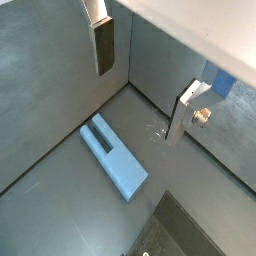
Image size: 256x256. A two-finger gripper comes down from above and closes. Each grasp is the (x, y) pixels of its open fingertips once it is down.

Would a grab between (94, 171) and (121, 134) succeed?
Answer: Yes

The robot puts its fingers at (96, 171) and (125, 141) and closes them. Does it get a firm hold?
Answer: Yes

